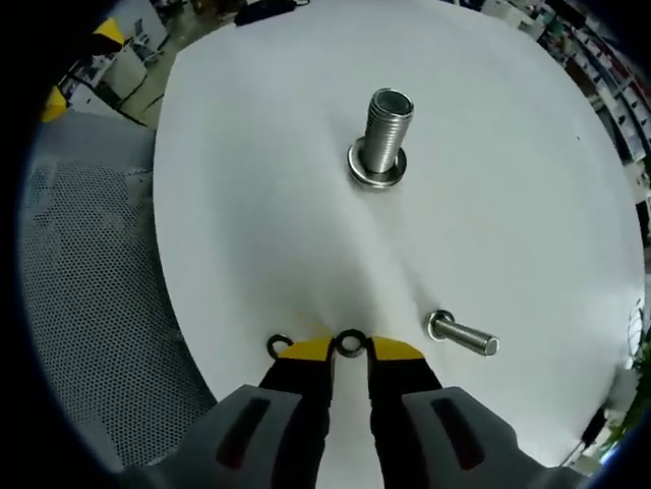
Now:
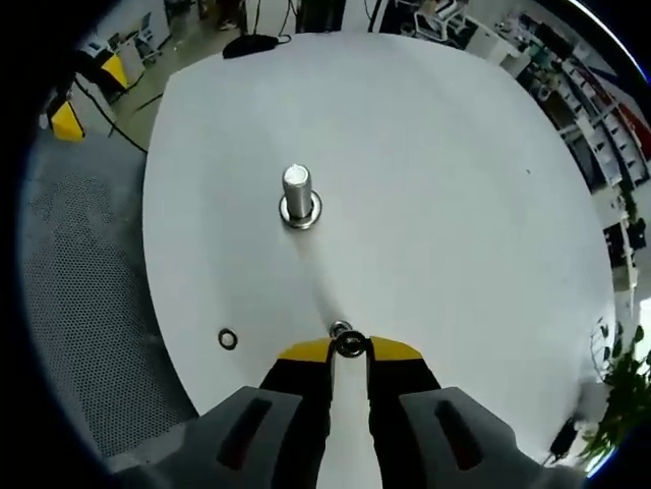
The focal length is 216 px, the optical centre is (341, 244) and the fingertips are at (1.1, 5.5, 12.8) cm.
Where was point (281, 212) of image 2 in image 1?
[350, 166]
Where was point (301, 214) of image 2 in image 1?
[383, 167]
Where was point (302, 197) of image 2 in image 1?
[389, 141]
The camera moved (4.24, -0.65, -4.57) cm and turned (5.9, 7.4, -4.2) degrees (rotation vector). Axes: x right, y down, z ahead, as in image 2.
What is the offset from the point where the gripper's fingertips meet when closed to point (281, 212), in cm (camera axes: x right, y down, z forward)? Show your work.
In image 1: (350, 166)
Lens distortion: small
Without the rotation = (350, 166) rotated by (-5.9, -7.4, 4.2) degrees = (327, 190)
Shift in x = 327 - 281 = 46 px
Pixels from centre = 327 - 341 = -14 px
Depth = (focal length * move right - pixels from centre * move ahead) / shift = (216 * 4.24 - (-14) * (-4.57)) / 46 = (915.84 - 63.98) / 46 = 851.86 / 46 = 18.5 cm
Right of the camera: about -5.3 cm
Down from the camera: about -2.9 cm
Offset = (right, down, depth) - fingertips = (-5.3, -2.9, 18.5) - (1.1, 5.5, 12.8) = (-6.4, -8.4, 5.7) cm
Between the fingers? no
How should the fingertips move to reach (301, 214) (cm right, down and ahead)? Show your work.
In image 1: (383, 167)
Lens distortion: small
Without the rotation = (383, 167) rotated by (-5.9, -7.4, 4.2) degrees = (358, 194)
Shift in x = 358 - 301 = 57 px
Pixels from centre = 358 - 341 = 17 px
Depth = (focal length * move right - pixels from centre * move ahead) / shift = (216 * 4.24 - 17 * (-4.57)) / 57 = (915.84 - (-77.69)) / 57 = 993.53 / 57 = 17.4 cm
Right of the camera = (x - centre x) * depth / focal length = (301 - 341) * 17.4 / 216 = -3.2 cm
Down from the camera = (y - centre y) * depth / focal length = (214 - 244) * 17.4 / 216 = -2.4 cm
Offset = (right, down, depth) - fingertips = (-3.2, -2.4, 17.4) - (1.1, 5.5, 12.8) = (-4.3, -7.9, 4.6) cm
Between the fingers? no
